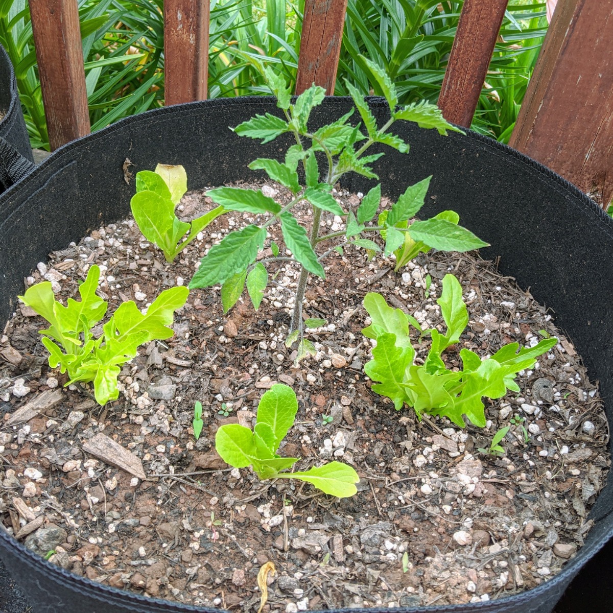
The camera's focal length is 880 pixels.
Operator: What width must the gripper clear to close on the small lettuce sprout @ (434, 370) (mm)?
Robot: 110 millimeters
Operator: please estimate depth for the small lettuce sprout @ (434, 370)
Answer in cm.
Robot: 60.5 centimeters
